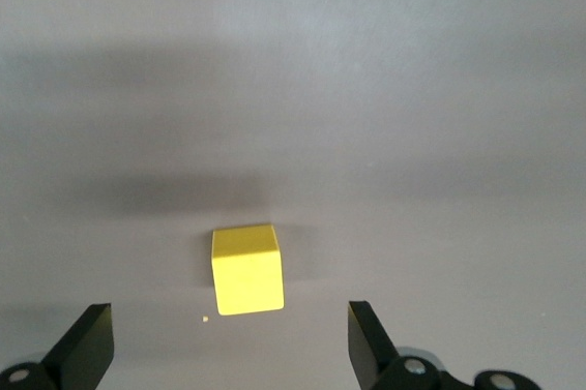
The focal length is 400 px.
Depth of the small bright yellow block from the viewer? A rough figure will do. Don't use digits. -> twenty-nine centimetres
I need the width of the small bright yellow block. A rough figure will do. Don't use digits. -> five centimetres
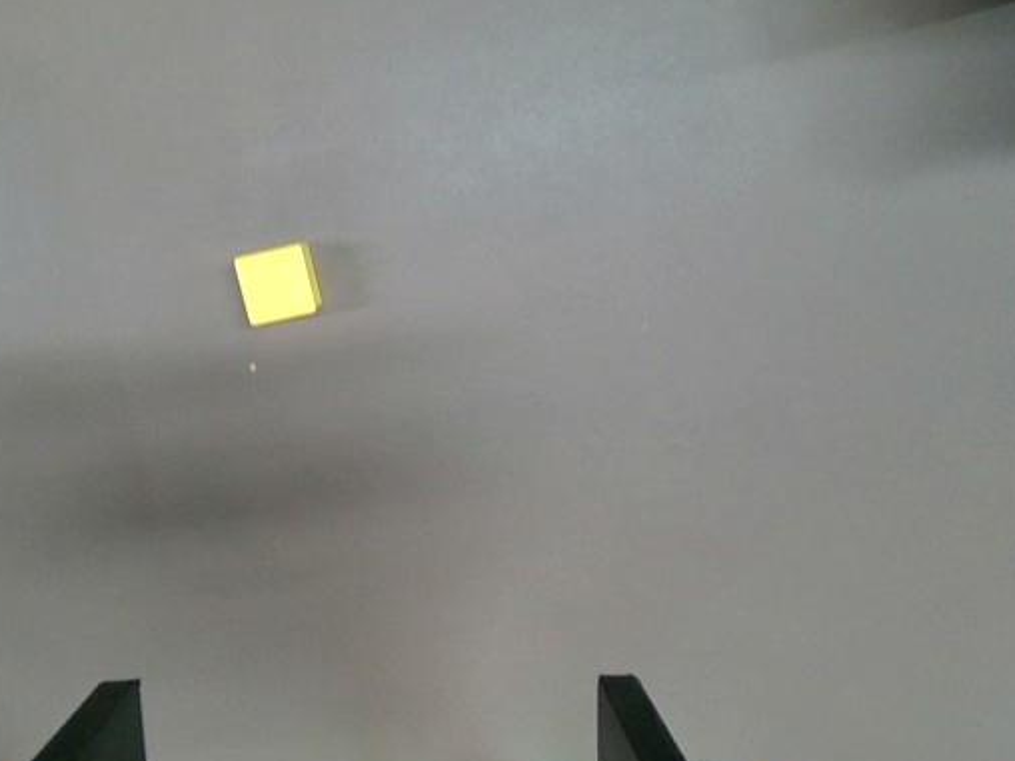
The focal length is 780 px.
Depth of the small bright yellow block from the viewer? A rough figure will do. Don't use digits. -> fifty-five centimetres
